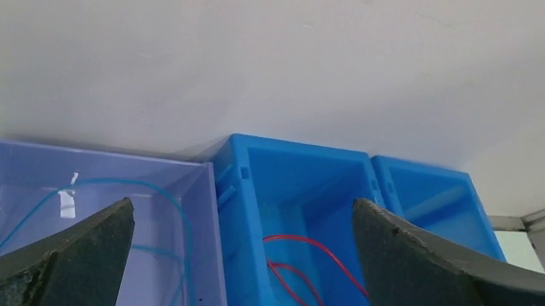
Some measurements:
From the tips of the fingers, how far forward along the approach axis is the purple tray @ (23,171)?
Options: 0.220 metres | 0.103 metres
Answer: 0.103 metres
What lateral offset do the fingertips have to make up to be aligned with the purple tray @ (23,171)?
Options: 0.173 metres to the left | 0.173 metres to the right
Answer: 0.173 metres to the left
